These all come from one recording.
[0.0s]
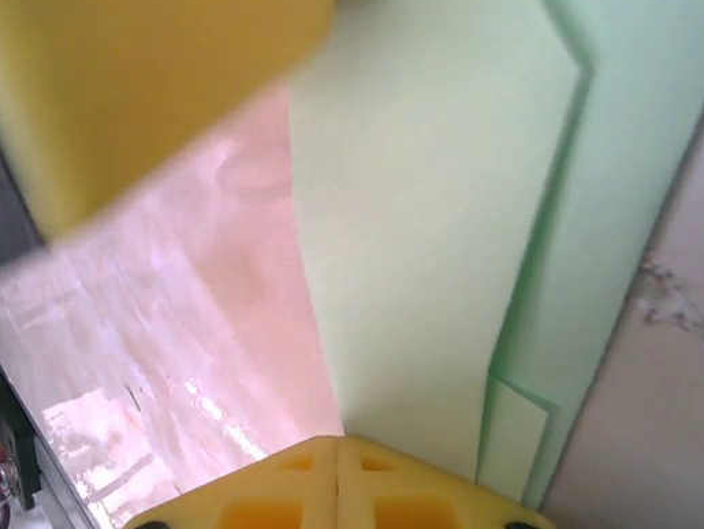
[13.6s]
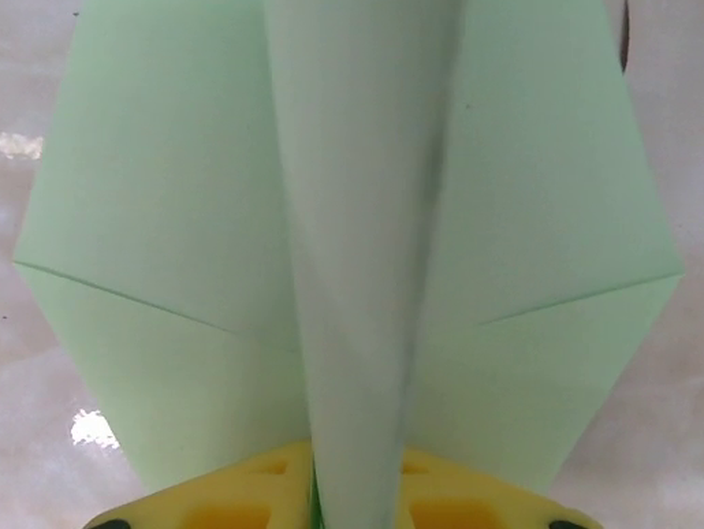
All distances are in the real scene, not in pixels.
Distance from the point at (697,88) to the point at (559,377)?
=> roughly 4.9 cm
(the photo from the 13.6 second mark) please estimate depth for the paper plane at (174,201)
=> I'd estimate 8.3 cm.
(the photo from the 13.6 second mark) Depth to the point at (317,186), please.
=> I'd say 8.3 cm.
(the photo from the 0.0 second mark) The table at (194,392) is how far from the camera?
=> Roughly 13.3 cm.
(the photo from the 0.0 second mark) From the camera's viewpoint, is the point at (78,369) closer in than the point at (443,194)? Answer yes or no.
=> no
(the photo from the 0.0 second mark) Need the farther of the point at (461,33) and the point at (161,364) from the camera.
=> The point at (161,364), it's more distant.
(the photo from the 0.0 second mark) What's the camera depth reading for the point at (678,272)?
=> I'd say 5.3 cm.
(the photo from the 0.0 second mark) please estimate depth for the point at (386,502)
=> Around 7.0 cm.
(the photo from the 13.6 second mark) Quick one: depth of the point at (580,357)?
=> Estimated at 8.5 cm.
